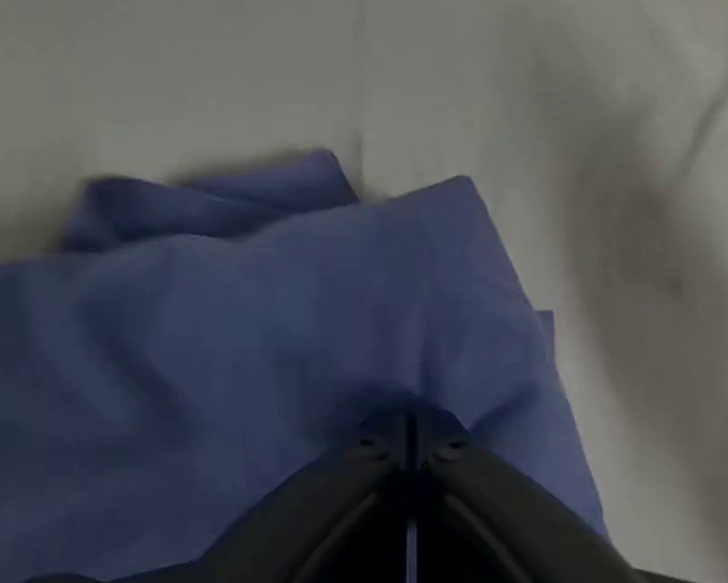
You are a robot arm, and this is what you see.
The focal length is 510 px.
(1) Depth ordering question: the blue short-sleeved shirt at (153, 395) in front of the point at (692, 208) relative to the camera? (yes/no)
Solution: yes
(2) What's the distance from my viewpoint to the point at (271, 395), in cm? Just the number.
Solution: 15.6
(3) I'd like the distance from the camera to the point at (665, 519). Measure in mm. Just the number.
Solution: 165
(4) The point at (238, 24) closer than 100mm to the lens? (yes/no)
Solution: no
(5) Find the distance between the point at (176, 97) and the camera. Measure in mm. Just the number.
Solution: 169
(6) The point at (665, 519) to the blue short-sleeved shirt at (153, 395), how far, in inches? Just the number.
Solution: 7.4
